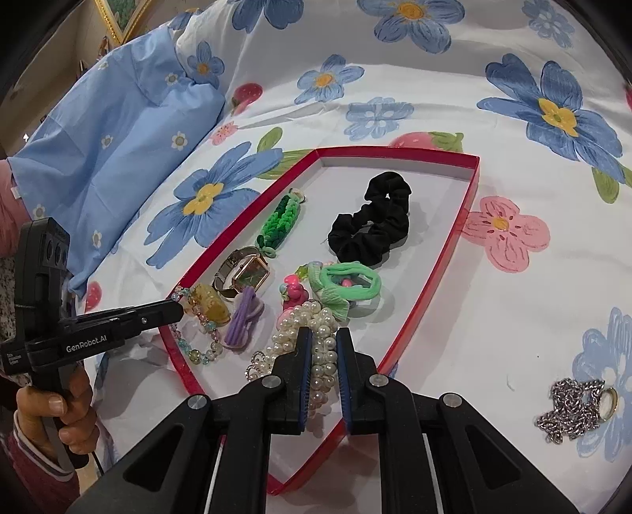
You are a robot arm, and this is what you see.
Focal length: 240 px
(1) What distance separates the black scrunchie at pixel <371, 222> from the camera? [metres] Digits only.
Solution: 0.193
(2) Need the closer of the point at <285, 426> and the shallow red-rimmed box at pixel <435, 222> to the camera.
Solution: point at <285, 426>
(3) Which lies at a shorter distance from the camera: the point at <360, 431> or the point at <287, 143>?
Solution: point at <360, 431>
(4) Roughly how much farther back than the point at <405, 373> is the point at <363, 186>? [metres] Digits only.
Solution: 0.122
